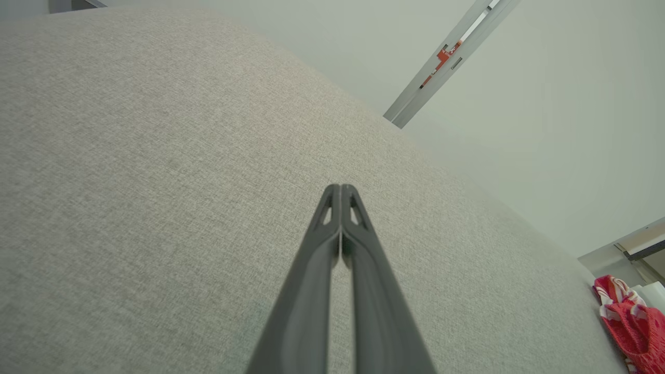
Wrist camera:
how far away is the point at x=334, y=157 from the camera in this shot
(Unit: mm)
around 274 millimeters
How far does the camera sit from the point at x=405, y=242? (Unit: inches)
around 9.7 inches
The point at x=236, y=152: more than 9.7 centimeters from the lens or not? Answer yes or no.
yes
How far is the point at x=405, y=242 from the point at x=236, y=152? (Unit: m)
around 0.177 meters
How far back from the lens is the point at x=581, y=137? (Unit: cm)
around 71.1 centimeters
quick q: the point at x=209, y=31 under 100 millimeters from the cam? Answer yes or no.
no
